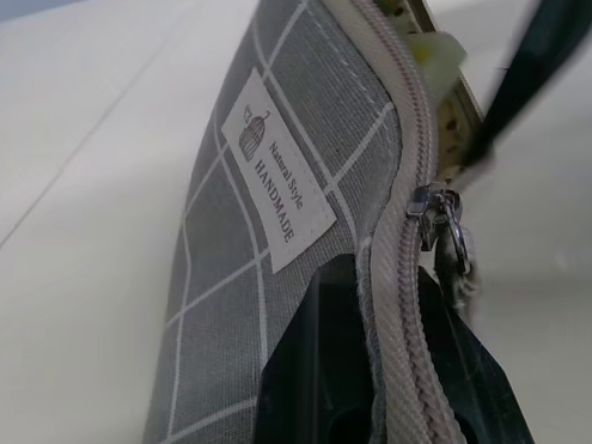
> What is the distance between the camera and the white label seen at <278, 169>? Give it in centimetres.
13.1 centimetres.
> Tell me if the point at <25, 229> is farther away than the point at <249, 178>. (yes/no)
Yes.
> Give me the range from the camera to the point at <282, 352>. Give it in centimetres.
7.2 centimetres.
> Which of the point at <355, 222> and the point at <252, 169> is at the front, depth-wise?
The point at <355, 222>.
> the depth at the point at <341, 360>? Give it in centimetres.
6.4 centimetres.
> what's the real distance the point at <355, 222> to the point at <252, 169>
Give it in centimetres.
5.4 centimetres.
